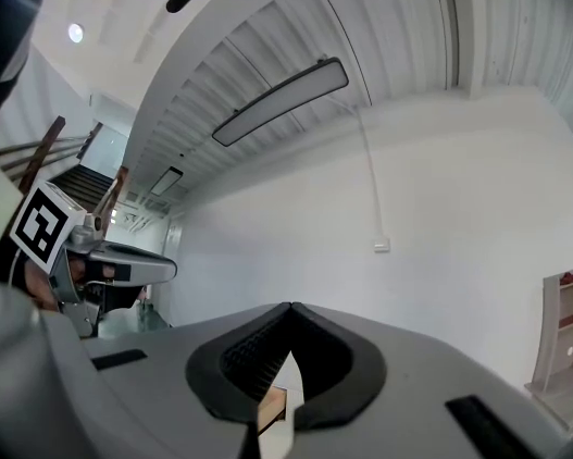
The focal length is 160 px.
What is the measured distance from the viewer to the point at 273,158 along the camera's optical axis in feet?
5.65

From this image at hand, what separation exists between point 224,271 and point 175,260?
168.2 cm

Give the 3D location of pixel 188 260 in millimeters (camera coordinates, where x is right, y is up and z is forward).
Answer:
(-1493, -477, 2295)

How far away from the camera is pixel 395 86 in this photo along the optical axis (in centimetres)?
94.7

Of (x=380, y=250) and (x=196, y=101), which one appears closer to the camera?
(x=380, y=250)

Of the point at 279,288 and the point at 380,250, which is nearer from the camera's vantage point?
the point at 380,250

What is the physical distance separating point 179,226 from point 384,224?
3.36 m

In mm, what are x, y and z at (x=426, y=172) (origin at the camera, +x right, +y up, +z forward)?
(874, 354, 802)

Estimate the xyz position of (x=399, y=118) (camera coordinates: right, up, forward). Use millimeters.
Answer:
(883, 875, 979)

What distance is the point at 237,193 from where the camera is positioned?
1941mm

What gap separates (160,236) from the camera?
3.70 meters

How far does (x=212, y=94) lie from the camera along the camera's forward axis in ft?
3.93

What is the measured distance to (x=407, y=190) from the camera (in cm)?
86.0

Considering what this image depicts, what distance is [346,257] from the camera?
0.99 meters

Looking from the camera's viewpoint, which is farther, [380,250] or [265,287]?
[265,287]

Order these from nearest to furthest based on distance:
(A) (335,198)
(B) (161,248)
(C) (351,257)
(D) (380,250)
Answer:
(D) (380,250) → (C) (351,257) → (A) (335,198) → (B) (161,248)

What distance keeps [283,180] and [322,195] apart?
483mm

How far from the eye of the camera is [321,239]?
1.12m

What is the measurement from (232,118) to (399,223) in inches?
54.89

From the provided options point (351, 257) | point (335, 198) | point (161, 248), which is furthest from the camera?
point (161, 248)

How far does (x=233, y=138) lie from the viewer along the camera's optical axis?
130.7 centimetres

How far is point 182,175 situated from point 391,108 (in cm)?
254.2

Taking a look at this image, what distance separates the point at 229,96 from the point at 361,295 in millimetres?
1919
